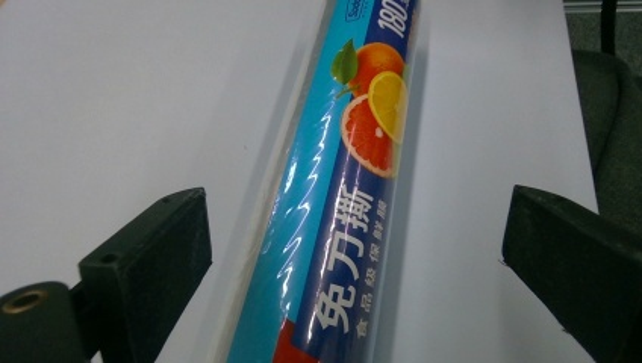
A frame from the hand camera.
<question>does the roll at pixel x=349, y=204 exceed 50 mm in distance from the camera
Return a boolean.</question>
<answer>True</answer>
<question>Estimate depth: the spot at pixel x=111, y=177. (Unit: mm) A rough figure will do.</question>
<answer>I'd say 209 mm.</answer>
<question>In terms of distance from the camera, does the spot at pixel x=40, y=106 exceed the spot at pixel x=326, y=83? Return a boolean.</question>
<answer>True</answer>
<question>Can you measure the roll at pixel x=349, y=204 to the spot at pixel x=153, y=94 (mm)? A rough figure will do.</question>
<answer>Best guess: 191 mm.</answer>
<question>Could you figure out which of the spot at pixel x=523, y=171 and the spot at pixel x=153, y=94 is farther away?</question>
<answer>The spot at pixel x=153, y=94 is the farther one.</answer>
